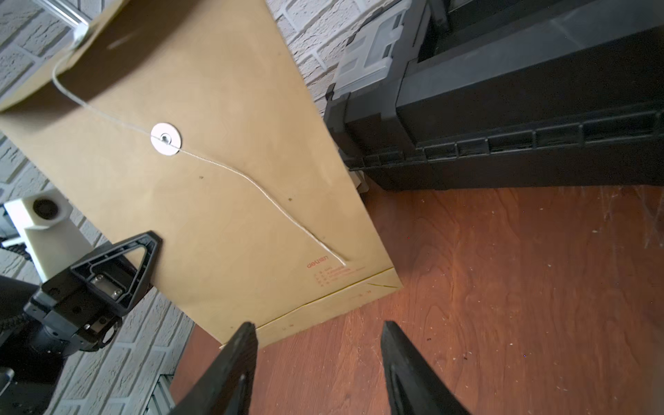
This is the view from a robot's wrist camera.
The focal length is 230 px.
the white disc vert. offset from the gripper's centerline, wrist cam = 5.4 centimeters up
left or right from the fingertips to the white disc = Left
